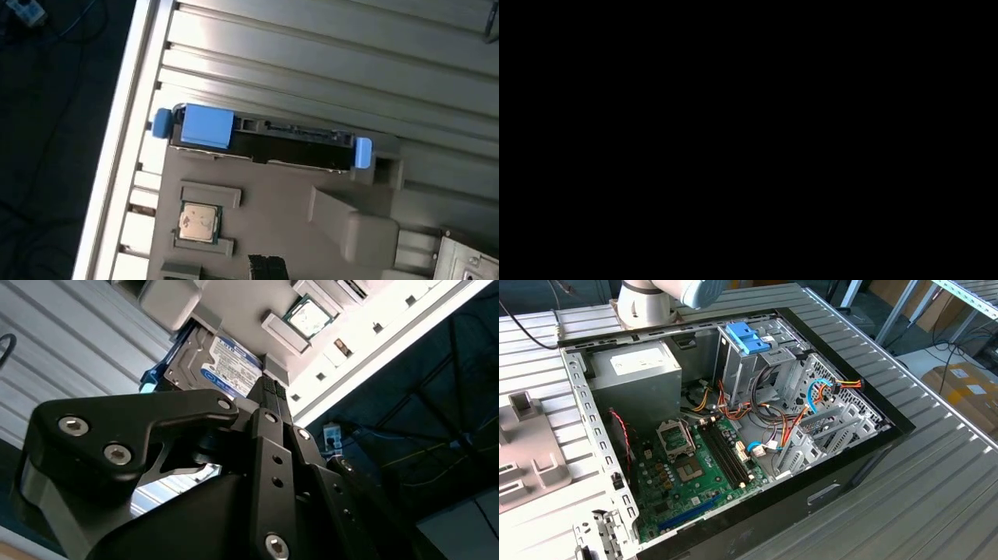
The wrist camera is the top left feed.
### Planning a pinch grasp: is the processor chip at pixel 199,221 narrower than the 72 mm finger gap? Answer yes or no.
Yes

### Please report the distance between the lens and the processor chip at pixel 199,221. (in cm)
34.2 cm

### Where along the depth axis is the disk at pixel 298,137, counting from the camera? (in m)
0.207 m

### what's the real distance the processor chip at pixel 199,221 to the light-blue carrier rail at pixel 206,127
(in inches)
6.5 in

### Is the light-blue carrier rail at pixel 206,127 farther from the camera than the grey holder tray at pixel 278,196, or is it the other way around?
The grey holder tray

